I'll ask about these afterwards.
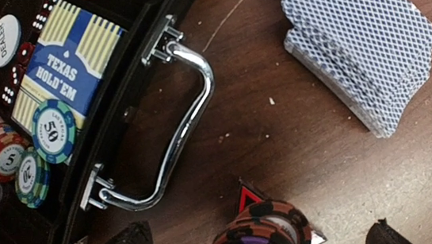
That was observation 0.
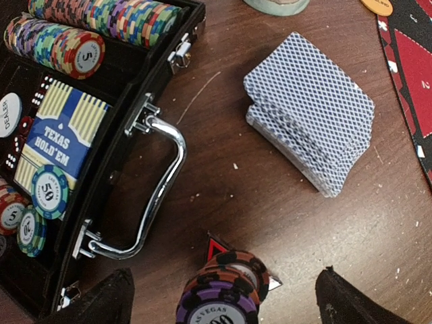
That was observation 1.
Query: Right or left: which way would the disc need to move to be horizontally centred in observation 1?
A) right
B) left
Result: A)
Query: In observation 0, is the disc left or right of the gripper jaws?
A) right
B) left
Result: B)
